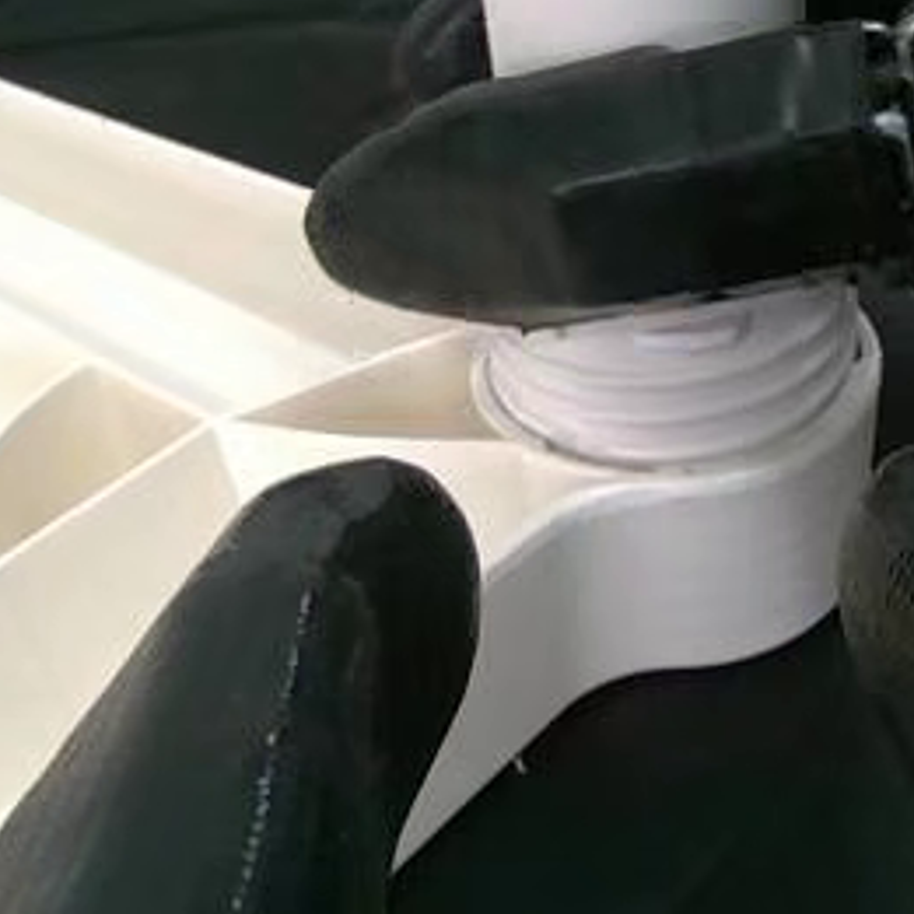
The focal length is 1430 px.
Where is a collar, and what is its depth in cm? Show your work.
Position in the image: (681, 386)
Edge pixels: (490, 419), (863, 355)
Size in the image = √((863 - 490)² + (419 - 355)²) = 378 px
Real size ≈ 4.9 cm
Distance = focal length × real size / size in the image = 1430 × 4.9 / 378 = 18.5 cm
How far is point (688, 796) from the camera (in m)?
0.181
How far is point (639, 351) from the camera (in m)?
0.169
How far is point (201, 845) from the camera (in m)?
0.061
